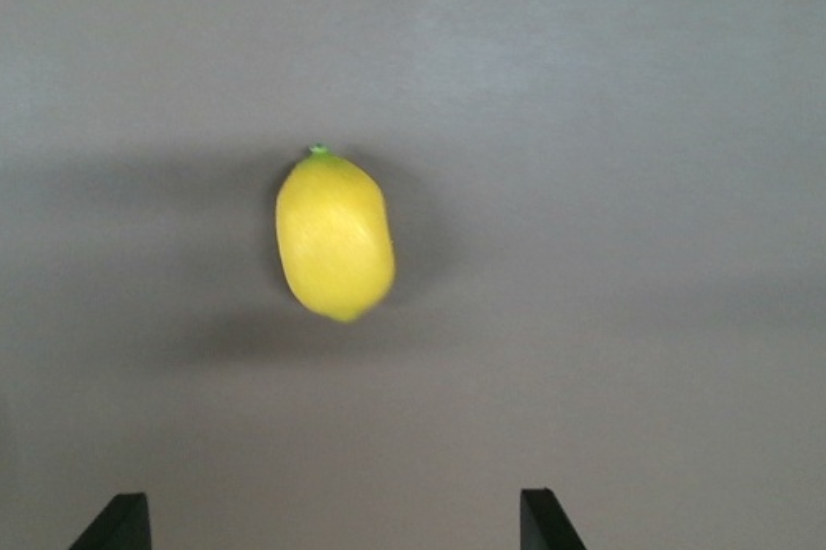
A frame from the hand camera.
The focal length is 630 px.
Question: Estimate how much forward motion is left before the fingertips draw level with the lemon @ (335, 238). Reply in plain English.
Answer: Ignoring sideways offset, the lemon @ (335, 238) is ahead of the fingertips along the gripper's pointing direction by 6.0 in.

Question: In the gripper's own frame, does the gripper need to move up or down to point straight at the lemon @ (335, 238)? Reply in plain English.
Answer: In the end effector's frame, the vertical direction toward the lemon @ (335, 238) is up.

